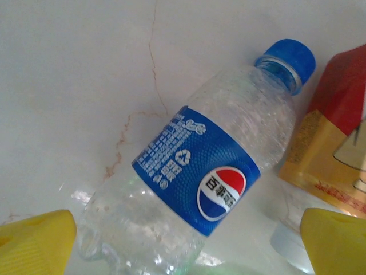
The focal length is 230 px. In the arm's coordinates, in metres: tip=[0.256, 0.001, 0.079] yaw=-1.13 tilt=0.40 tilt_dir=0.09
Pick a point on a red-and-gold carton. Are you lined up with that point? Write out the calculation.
Red-and-gold carton: pixel (332, 126)
Going straight down, the gripper lands at: (186, 216)
Offset right in the image ≈ 0.081 m
Offset up in the image ≈ 0.037 m
Image right, in the arm's axes = (cos(yaw), sin(yaw)) = (cos(-1.13), sin(-1.13)) = (0.427, -0.904)
Image up, in the arm's axes = (-sin(yaw), cos(yaw)) = (0.904, 0.427)
Move = offset right × image right + offset up × image up = 0.081 × (0.427, -0.904) + 0.037 × (0.904, 0.427) = (0.068, -0.057) m
Goal = tip + move = (0.256, 0.001) + (0.068, -0.057) = (0.324, -0.056) m
Length of the move = √(0.068² + (-0.057)²) = 0.089 m
Lined up (within 0.02 m)? 0.089 ≥ 0.02, so no
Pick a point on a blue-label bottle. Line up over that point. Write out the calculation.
Blue-label bottle: pixel (200, 190)
Going straight down, the gripper lands at: (186, 216)
Offset right in the image ≈ 0.006 m
Offset up in the image ≈ 0.011 m
Image right, in the arm's axes = (cos(yaw), sin(yaw)) = (cos(-1.13), sin(-1.13)) = (0.427, -0.904)
Image up, in the arm's axes = (-sin(yaw), cos(yaw)) = (0.904, 0.427)
Move = offset right × image right + offset up × image up = 0.006 × (0.427, -0.904) + 0.011 × (0.904, 0.427) = (0.013, -0.001) m
Goal = tip + move = (0.256, 0.001) + (0.013, -0.001) = (0.269, 0.000) m
Length of the move = √(0.013² + (-0.001)²) = 0.013 m
Already lined up (within 0.02 m)? 0.013 < 0.02, so yes
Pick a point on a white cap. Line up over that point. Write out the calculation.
White cap: pixel (286, 248)
Going straight down, the gripper lands at: (186, 216)
Offset right in the image ≈ 0.062 m
Offset up in the image ≈ -0.033 m
Image right, in the arm's axes = (cos(yaw), sin(yaw)) = (cos(-1.13), sin(-1.13)) = (0.427, -0.904)
Image up, in the arm's axes = (-sin(yaw), cos(yaw)) = (0.904, 0.427)
Move = offset right × image right + offset up × image up = 0.062 × (0.427, -0.904) + (-0.033) × (0.904, 0.427) = (-0.003, -0.070) m
Goal = tip + move = (0.256, 0.001) + (-0.003, -0.070) = (0.253, -0.069) m
Length of the move = √((-0.003)² + (-0.070)²) = 0.070 m
Already lined up (within 0.02 m)? 0.070 ≥ 0.02, so no
